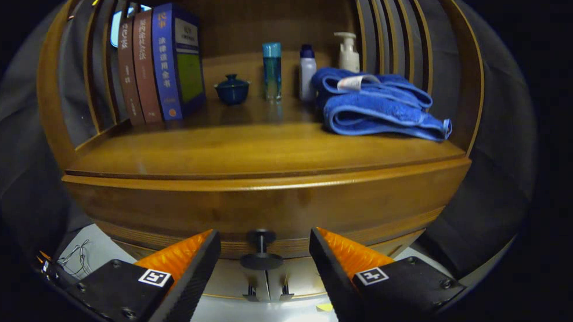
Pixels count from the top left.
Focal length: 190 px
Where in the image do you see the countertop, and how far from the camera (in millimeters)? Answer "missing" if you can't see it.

(250,151), 173mm

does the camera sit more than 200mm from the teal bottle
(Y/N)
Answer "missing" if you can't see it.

Y

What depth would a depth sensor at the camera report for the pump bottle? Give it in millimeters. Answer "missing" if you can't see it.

316mm

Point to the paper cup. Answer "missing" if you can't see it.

missing

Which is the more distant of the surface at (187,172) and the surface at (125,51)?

The surface at (125,51)

